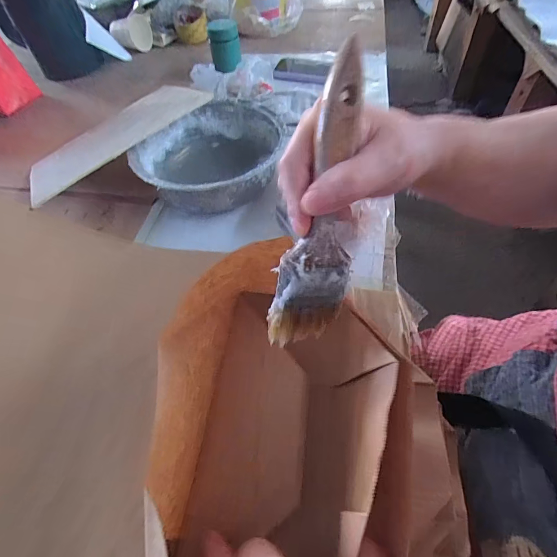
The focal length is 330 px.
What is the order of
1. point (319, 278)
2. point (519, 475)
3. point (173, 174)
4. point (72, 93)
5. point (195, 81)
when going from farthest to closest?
point (72, 93), point (195, 81), point (173, 174), point (519, 475), point (319, 278)

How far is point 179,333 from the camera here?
0.826 feet

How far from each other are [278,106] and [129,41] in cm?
54.2

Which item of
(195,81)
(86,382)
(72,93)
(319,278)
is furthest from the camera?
(72,93)

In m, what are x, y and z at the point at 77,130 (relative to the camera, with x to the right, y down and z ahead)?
(-0.417, -0.308, 0.685)

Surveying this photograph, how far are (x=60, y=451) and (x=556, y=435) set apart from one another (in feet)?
1.293

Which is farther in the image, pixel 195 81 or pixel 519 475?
pixel 195 81

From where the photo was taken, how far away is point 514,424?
0.267m

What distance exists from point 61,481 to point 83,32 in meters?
0.924

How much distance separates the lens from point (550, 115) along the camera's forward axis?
0.277m

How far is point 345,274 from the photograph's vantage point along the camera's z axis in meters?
0.216

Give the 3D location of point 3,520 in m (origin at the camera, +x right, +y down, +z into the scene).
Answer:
(-0.205, 0.181, 0.247)

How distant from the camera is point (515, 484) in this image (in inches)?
10.01

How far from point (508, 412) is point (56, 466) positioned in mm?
372

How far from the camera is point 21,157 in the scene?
2.253ft

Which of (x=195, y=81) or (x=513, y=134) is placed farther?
(x=195, y=81)

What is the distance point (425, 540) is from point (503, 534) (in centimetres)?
8.8

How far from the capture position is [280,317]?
220 mm

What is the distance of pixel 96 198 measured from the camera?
1.725 ft

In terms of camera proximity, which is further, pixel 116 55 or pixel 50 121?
pixel 116 55

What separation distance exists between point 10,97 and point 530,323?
1037 mm

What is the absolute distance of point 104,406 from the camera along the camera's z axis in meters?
0.292

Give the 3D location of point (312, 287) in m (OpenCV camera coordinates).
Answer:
(0.022, 0.006, 0.212)
